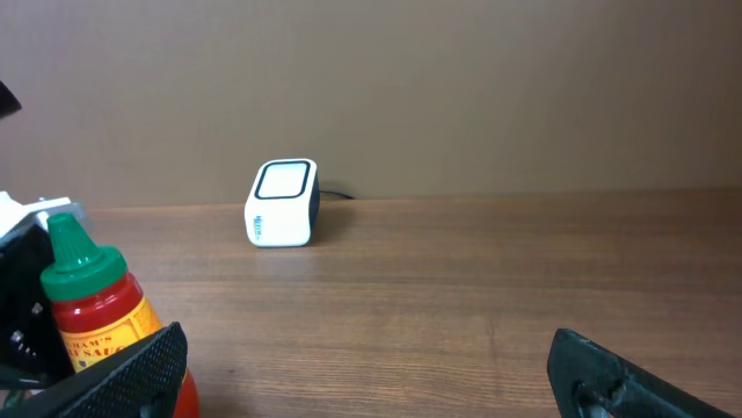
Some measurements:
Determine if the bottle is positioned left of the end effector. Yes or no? yes
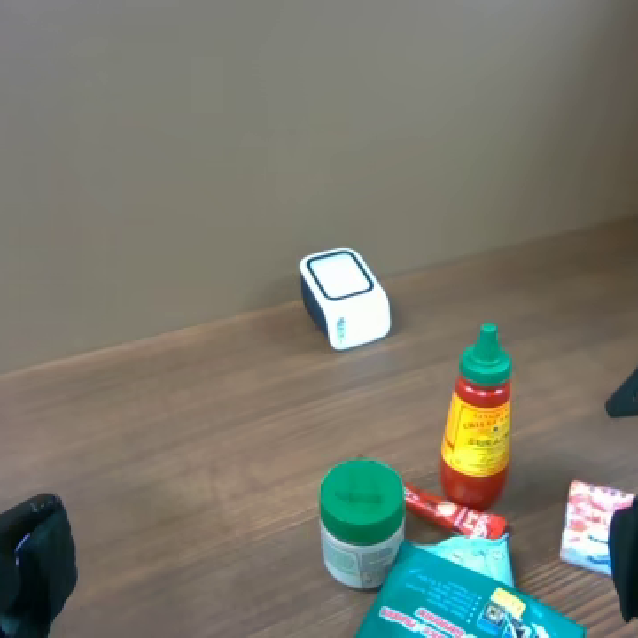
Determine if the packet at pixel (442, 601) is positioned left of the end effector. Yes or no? no
